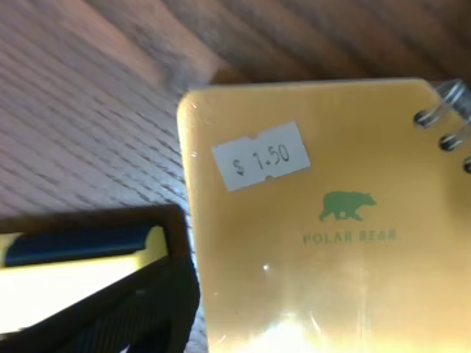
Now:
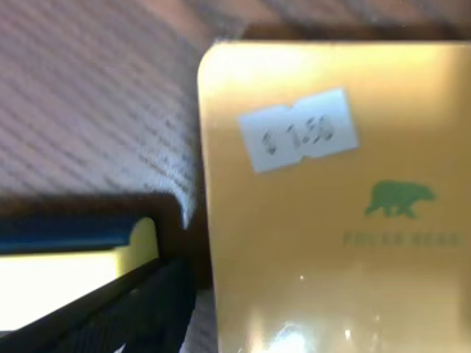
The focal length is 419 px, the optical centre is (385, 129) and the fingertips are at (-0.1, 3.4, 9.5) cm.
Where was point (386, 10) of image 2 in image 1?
[303, 42]
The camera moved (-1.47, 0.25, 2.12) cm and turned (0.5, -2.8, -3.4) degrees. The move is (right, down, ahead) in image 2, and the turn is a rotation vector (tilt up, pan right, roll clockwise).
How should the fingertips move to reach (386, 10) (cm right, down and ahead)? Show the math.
In image 1: (303, 42)
Lens distortion: small
Corrected for the turn = (303, 42) rotated by (-0.5, 2.8, 3.4) degrees = (329, 42)
Shift in x = 329 - 386 = -57 px
Pixels from centre = 329 - 385 = -56 px
Depth = (focal length × move right - pixels from centre × move ahead) / shift = (419 × (-1.47) - (-56) × 2.12) / (-57) = (-615.93 - (-118.72)) / (-57) = -497.21 / (-57) = 8.7 cm
Right of the camera = (x - centre x) × depth / focal length = (386 - 385) × 8.7 / 419 = 0.0 cm
Down from the camera = (y - centre y) × depth / focal length = (10 - 129) × 8.7 / 419 = -2.5 cm
Offset = (right, down, depth) - fingertips = (0.0, -2.5, 8.7) - (-0.1, 3.4, 9.5) = (0.1, -5.9, -0.8) cm
Would closing now pinch that exact spot? no
